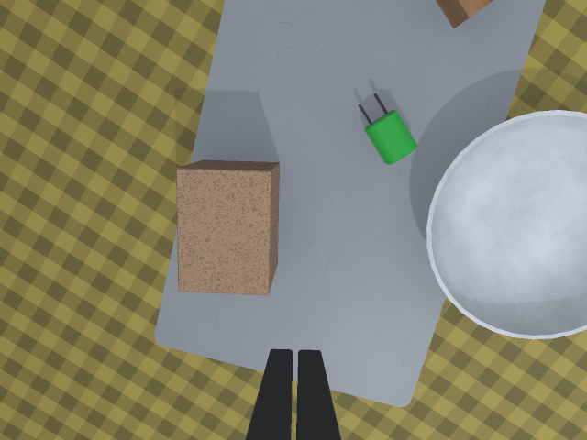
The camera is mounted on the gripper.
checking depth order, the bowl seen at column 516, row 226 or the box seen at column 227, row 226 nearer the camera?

box

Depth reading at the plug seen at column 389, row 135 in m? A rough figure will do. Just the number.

0.33

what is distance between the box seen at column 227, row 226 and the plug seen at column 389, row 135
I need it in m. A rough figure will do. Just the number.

0.13

